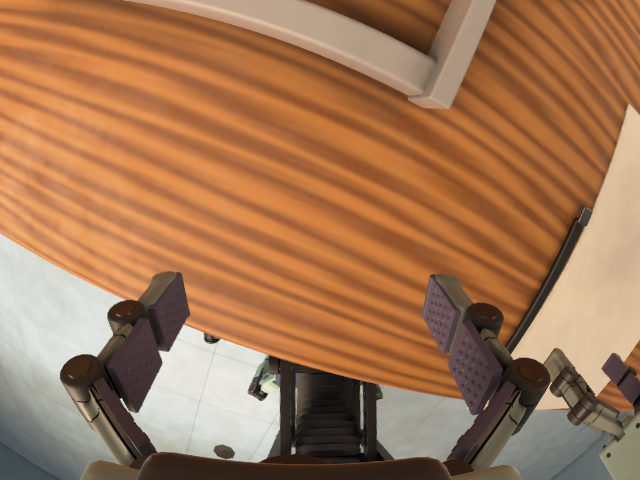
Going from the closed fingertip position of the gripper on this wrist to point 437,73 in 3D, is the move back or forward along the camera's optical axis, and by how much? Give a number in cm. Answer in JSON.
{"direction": "forward", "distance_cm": 3.9}

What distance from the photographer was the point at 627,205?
27.1 centimetres

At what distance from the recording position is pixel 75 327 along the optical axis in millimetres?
1284

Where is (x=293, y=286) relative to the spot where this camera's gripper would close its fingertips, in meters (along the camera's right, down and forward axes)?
(-0.018, 0.019, 0.162)

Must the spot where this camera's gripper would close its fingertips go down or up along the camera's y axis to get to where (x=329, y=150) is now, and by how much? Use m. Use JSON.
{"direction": "up", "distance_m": 0.095}

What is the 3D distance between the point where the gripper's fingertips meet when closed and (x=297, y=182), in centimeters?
14.3

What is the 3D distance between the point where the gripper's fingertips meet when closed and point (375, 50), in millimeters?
156

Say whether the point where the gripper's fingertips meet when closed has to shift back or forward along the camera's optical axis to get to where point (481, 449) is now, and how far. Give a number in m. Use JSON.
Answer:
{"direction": "back", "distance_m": 0.080}

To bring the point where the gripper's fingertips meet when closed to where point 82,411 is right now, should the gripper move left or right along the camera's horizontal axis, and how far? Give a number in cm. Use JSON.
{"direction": "left", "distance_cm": 6.5}

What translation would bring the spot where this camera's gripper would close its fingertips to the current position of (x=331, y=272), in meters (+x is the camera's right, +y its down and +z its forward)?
(0.017, 0.006, 0.157)

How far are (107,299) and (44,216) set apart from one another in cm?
118.7

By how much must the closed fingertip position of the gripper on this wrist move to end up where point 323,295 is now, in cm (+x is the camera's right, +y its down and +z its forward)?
(1.0, 2.8, 16.6)

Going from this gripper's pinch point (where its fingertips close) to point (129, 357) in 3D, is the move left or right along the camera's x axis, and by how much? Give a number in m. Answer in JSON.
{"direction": "left", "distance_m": 0.053}

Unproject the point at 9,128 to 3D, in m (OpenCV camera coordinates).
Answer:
(-0.336, -0.120, 0.221)

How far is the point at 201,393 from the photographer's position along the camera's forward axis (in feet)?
4.731

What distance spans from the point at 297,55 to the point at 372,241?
0.168 metres

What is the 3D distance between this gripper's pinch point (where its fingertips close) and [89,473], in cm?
10.9

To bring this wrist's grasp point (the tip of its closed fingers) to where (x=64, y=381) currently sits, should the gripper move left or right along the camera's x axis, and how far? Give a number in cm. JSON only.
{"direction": "left", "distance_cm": 6.6}

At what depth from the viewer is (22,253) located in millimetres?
1117

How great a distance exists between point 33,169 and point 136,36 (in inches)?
7.08
